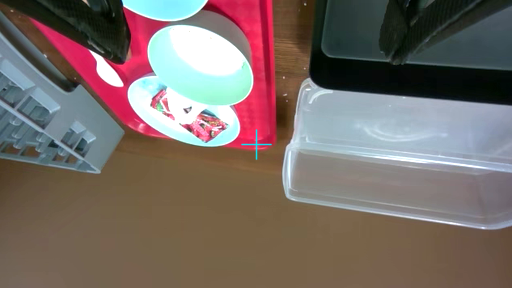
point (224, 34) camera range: 25.6 centimetres
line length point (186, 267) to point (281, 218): 21.4 centimetres
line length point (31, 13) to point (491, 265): 69.9 centimetres
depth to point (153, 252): 54.3 centimetres
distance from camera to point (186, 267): 52.4 centimetres
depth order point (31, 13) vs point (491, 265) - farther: Point (491, 265)
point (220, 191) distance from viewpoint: 60.2 centimetres
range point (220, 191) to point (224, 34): 41.0 centimetres
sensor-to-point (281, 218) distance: 56.2 centimetres
